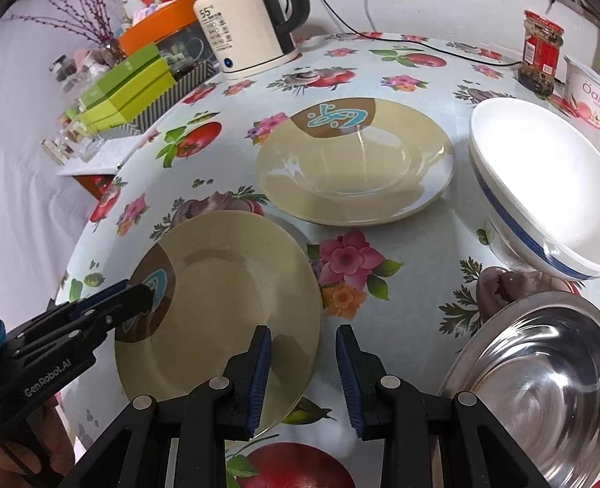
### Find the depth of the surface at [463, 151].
176 mm

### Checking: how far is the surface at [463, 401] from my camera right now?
58 mm

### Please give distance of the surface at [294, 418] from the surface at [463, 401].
90 mm

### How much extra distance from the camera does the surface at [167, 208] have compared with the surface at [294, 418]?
117 mm

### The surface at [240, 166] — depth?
228 mm

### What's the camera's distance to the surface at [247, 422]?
60 mm

